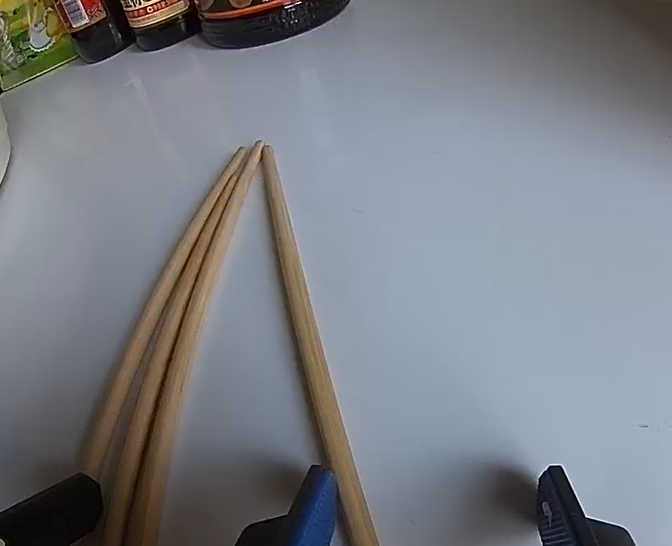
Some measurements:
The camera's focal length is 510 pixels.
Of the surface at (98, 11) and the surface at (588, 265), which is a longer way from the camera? the surface at (98, 11)
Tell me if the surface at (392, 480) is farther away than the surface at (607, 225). nope
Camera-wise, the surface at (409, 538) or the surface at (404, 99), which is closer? the surface at (409, 538)
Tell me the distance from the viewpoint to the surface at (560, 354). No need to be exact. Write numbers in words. thirteen centimetres
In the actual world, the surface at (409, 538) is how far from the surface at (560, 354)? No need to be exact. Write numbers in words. seven centimetres
